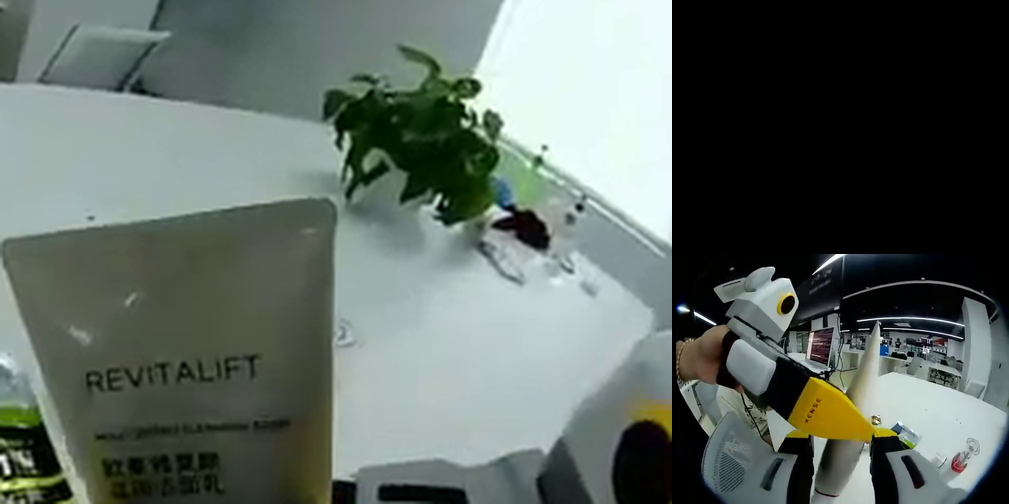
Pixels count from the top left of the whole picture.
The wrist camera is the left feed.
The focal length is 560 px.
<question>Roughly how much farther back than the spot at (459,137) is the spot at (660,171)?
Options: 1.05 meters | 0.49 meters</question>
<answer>1.05 meters</answer>
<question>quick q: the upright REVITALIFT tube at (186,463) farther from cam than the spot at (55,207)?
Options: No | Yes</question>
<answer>No</answer>
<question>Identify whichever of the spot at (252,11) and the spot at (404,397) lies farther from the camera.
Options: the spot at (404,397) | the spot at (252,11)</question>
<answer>the spot at (252,11)</answer>
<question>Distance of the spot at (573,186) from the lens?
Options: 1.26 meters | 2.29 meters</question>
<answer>2.29 meters</answer>
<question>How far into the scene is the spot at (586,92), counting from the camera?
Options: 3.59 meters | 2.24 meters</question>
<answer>2.24 meters</answer>
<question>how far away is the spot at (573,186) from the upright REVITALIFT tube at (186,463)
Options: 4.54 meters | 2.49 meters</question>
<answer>2.49 meters</answer>
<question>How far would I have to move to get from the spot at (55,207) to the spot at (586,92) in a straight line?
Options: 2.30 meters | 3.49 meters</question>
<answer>2.30 meters</answer>
